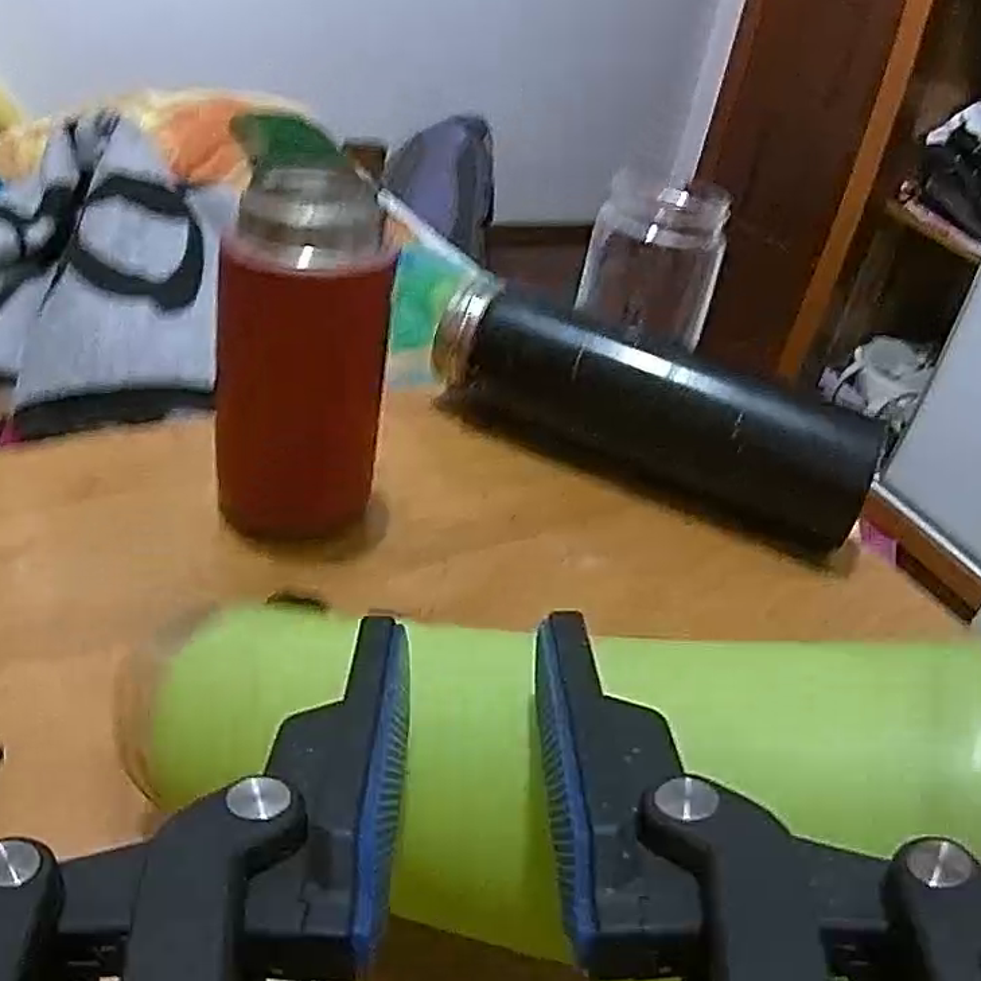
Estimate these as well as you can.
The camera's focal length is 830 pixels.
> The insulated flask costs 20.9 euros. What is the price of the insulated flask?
The insulated flask costs 20.9 euros.
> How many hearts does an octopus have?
An octopus has three hearts.
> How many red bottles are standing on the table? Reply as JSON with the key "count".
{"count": 1}
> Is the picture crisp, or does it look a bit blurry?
A bit blurry
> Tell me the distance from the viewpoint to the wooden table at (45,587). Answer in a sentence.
It's 25.3 cm away.
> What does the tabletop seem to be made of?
Wood, or something wood-look
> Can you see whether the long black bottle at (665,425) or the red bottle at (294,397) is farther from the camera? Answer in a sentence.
I'd go with the long black bottle.
